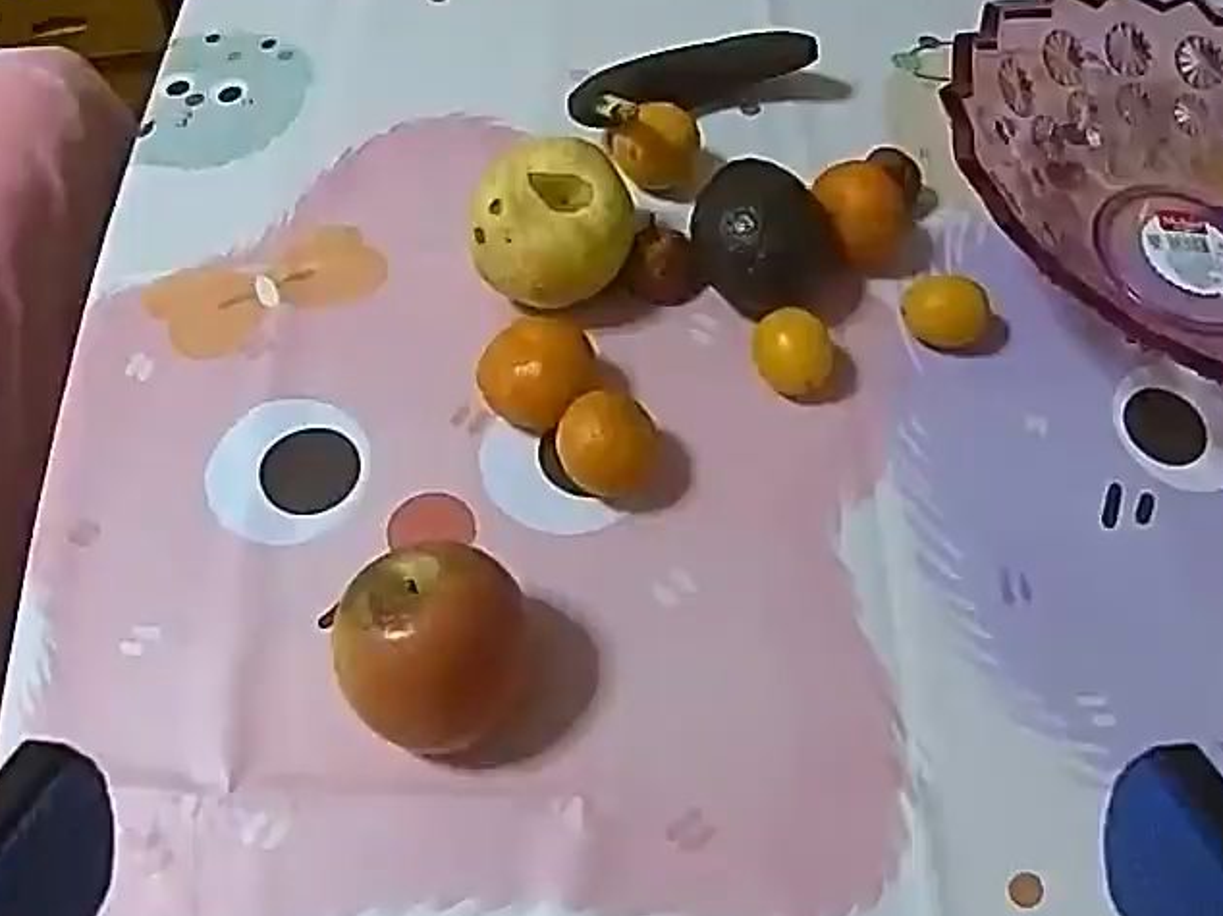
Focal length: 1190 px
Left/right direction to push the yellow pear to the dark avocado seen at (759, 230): right.
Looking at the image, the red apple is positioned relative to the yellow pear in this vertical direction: down.
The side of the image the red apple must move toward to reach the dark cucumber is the right.
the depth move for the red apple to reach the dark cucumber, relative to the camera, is farther
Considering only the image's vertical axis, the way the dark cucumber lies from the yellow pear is up.
